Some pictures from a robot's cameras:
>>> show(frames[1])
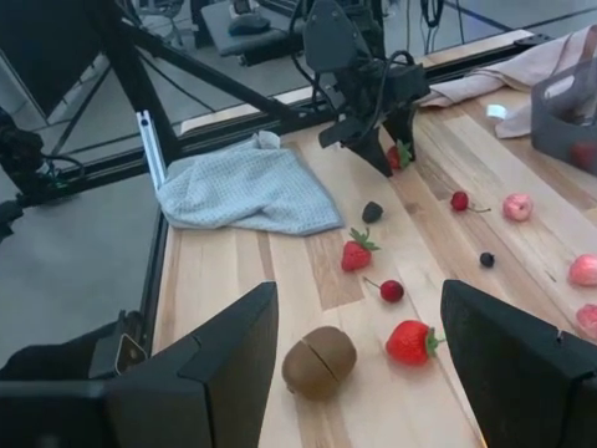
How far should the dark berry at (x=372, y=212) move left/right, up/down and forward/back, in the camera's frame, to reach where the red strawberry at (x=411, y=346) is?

1 cm to the right, then 12 cm down, then 16 cm back

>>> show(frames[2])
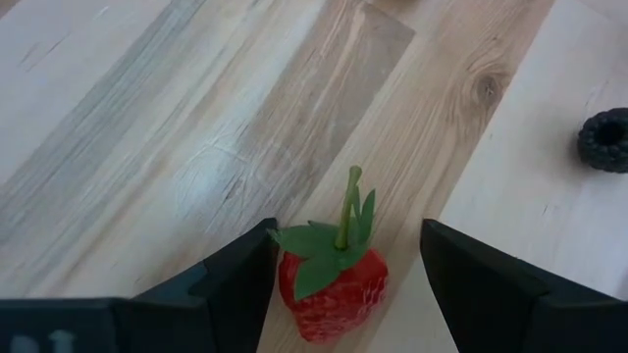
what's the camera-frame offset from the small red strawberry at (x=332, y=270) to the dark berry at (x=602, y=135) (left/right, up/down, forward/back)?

10 cm to the right, then 4 cm up, then 2 cm forward

